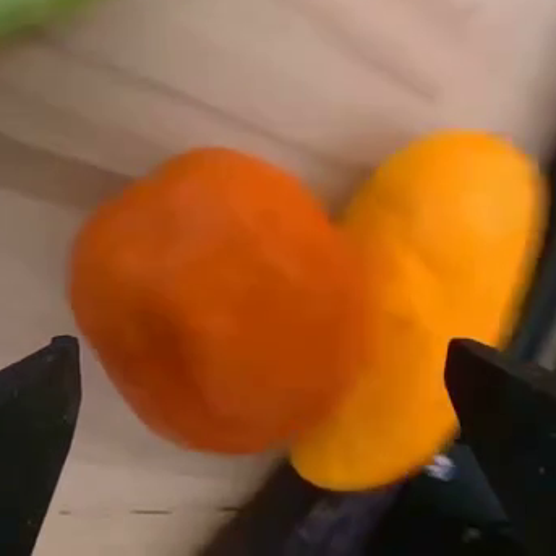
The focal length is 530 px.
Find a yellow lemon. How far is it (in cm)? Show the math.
Position in the image: (431, 297)
Opposite edges: (386, 481), (461, 131)
Apparent size = √((461 − 386)² + (481 − 131)²) = 358 px
Physical size ≈ 10.7 cm
Distance from the camera = focal length × physical size / apparent size = 530 × 10.7 / 358 = 15.8 cm
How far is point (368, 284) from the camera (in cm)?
14.6
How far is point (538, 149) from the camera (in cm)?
20.8
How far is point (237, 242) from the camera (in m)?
0.112
